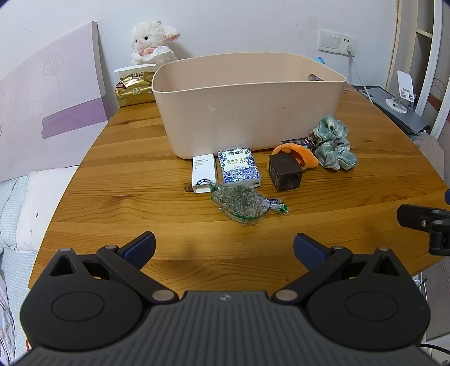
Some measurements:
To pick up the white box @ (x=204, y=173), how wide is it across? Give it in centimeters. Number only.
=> 3.3
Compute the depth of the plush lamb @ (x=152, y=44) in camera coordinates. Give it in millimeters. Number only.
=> 496
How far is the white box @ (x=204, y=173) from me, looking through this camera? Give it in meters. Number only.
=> 0.281
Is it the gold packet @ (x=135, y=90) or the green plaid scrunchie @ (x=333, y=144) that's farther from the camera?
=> gold packet
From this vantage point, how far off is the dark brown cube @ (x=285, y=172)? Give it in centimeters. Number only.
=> 24.9
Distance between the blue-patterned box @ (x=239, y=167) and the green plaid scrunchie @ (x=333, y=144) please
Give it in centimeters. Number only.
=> 15.3
